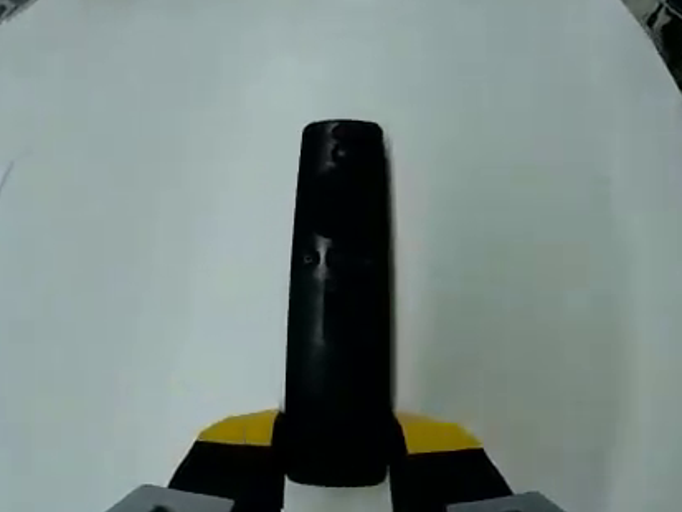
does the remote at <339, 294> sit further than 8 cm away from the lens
Yes
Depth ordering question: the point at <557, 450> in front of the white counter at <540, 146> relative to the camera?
Yes
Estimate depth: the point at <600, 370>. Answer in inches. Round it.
Maybe 5 in.
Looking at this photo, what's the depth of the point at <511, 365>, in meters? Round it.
Approximately 0.13 m.
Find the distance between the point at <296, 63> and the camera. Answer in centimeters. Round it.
18 cm from the camera.
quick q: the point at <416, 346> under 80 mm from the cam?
No
